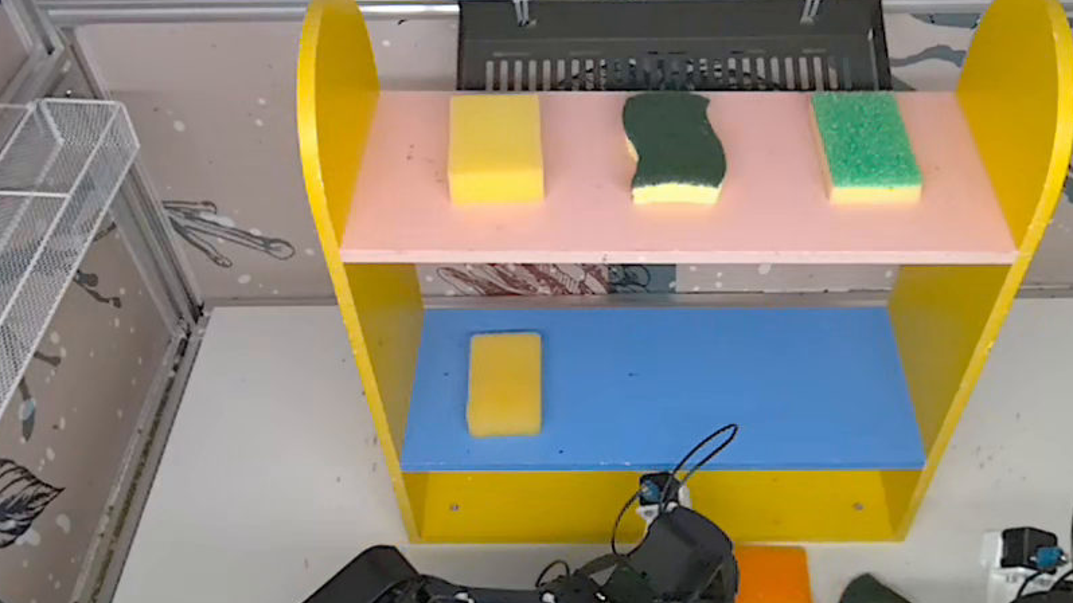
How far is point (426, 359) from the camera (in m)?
0.982
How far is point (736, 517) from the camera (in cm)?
102.1
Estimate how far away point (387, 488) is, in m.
0.940
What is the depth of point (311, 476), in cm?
107.4
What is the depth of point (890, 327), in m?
1.021
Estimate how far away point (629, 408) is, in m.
0.947
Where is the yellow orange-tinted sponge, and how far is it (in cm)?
(503, 368), 94.6 cm
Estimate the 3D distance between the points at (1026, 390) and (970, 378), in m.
0.386
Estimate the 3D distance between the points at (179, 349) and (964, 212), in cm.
96.6
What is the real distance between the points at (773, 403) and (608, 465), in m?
0.172
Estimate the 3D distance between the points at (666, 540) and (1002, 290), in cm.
31.5
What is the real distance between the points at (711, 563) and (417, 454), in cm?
31.0
